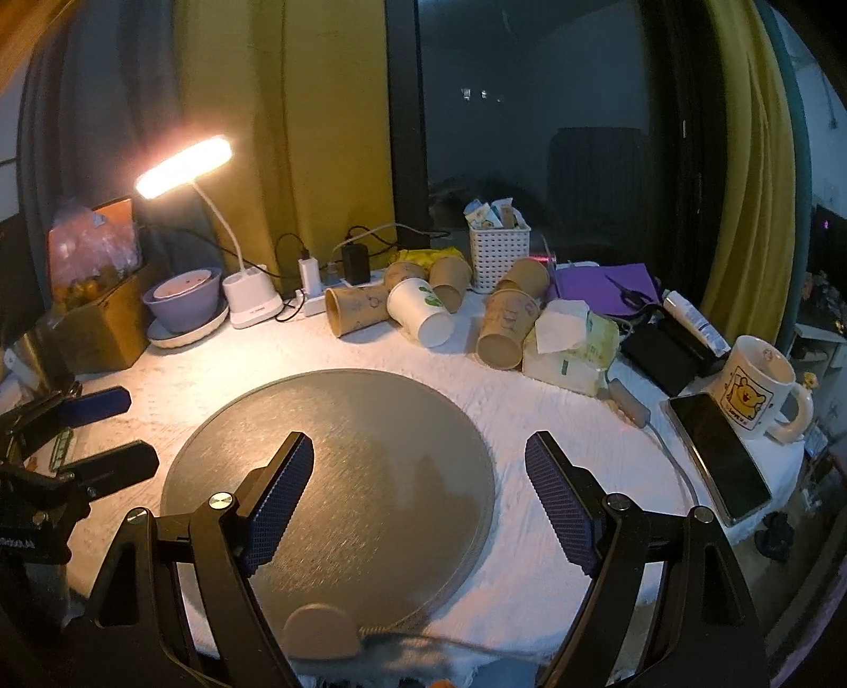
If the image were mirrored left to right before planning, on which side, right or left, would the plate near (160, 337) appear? right
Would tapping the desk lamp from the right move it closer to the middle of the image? no
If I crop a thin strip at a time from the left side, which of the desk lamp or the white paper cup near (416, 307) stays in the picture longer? the white paper cup
